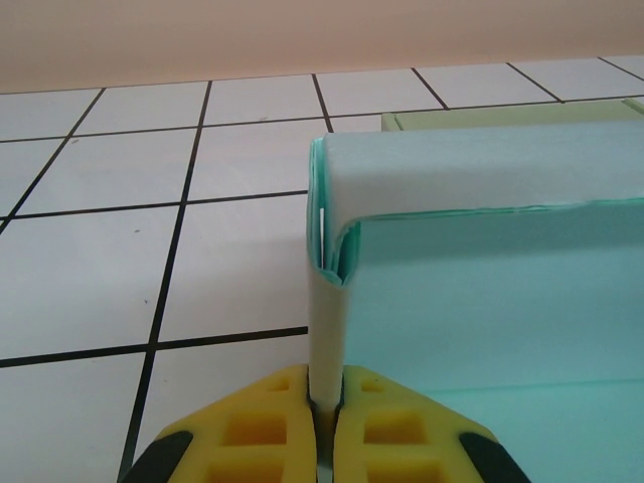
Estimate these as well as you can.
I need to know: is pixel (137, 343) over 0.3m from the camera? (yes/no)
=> No.
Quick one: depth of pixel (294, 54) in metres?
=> 0.407m.
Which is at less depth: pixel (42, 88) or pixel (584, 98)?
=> Pixel (584, 98).
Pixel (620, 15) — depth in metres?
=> 0.422m.
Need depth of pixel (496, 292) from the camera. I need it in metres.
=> 0.113m.
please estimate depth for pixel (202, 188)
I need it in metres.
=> 0.247m.
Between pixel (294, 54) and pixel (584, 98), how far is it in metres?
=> 0.271m.
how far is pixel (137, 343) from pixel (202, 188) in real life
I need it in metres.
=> 0.112m.
